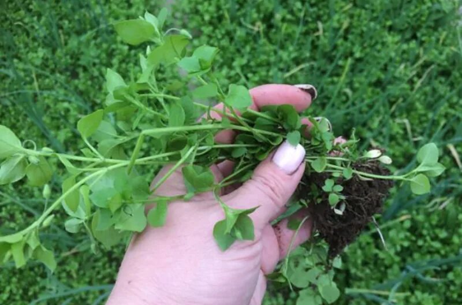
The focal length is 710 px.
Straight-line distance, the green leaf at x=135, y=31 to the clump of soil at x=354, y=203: 6.7 in.
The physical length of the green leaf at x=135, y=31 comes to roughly 0.7 in.
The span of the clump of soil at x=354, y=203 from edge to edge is 1.6 in.
